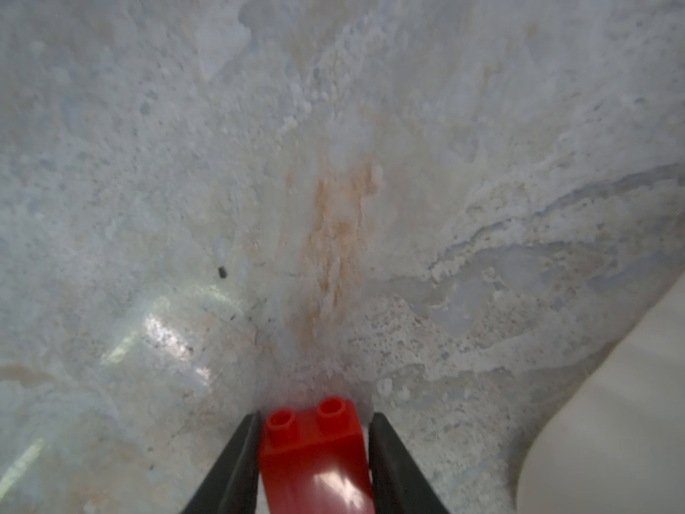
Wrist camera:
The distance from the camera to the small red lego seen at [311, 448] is 3.1 inches.
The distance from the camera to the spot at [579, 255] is 4.2 inches.
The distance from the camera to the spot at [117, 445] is 3.4 inches.
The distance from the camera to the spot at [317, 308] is 3.6 inches.
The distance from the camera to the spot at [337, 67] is 3.3 inches.
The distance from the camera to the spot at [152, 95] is 3.0 inches.
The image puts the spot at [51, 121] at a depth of 2.8 inches.
